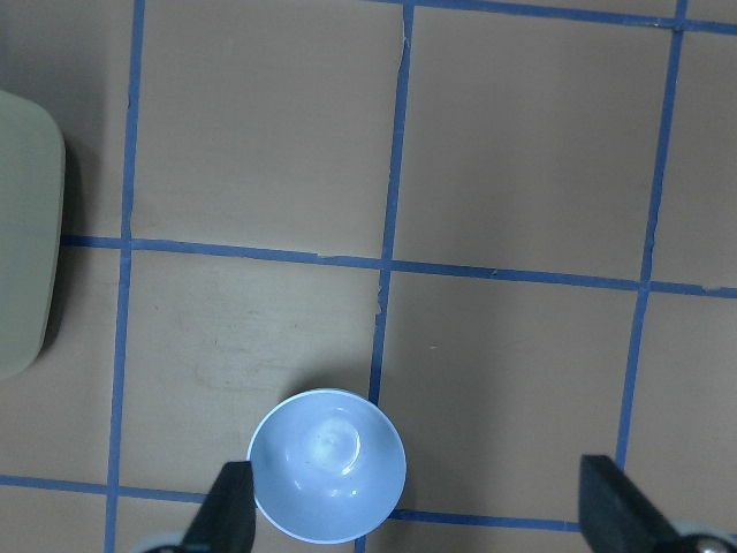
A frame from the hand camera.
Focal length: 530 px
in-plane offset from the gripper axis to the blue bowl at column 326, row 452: 2 in left, 6 in down
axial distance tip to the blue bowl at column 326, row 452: 13 in
